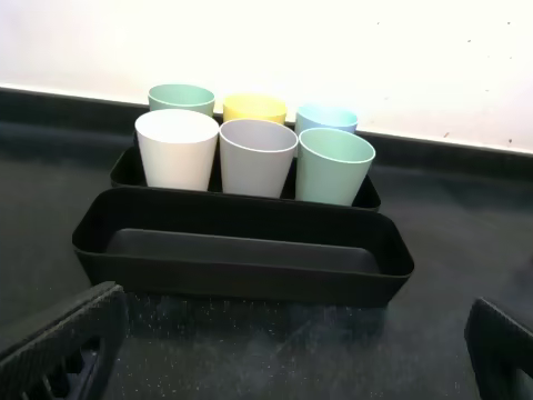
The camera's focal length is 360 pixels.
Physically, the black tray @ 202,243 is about 28 cm in length.
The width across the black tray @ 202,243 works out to 9 cm.
